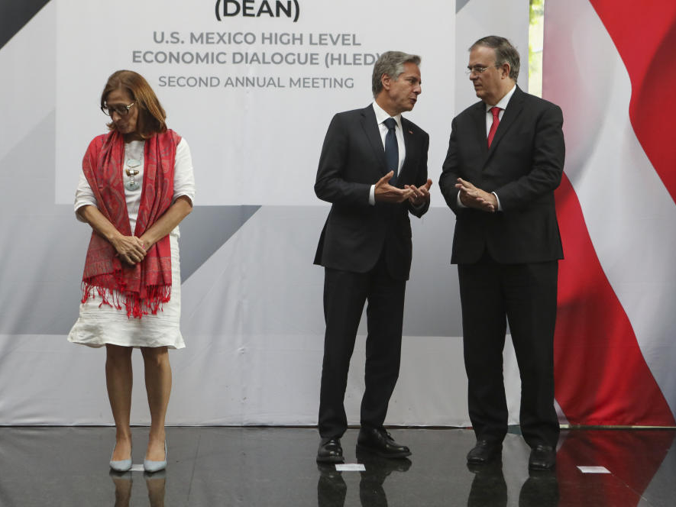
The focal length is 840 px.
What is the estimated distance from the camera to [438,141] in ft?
14.6

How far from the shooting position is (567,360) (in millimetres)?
4479

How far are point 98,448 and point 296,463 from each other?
950 millimetres

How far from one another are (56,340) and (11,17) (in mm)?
1665

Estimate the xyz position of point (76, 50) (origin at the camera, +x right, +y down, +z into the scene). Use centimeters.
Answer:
(-135, -104, 435)

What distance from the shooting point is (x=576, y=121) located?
14.6 feet

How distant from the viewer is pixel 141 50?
14.3 ft

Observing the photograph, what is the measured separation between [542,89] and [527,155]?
1.02m

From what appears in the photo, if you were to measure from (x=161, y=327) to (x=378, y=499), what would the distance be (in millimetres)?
1081

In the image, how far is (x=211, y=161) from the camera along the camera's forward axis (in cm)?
440

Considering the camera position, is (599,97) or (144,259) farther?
(599,97)

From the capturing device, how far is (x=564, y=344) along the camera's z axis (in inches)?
176

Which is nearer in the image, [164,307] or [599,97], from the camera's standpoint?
[164,307]

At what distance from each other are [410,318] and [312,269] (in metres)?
0.58

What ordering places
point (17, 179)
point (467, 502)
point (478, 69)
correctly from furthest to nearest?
1. point (17, 179)
2. point (478, 69)
3. point (467, 502)

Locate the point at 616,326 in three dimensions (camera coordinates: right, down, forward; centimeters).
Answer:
(149, 39, 449)

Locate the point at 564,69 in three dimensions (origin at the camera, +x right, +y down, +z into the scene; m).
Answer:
(1.19, -0.97, 4.44)

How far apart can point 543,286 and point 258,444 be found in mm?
1527

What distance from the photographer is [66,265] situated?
4.38 metres

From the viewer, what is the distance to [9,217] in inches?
171

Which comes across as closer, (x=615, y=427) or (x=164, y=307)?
(x=164, y=307)

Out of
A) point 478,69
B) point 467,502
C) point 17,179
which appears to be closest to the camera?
point 467,502

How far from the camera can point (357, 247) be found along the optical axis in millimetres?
3646
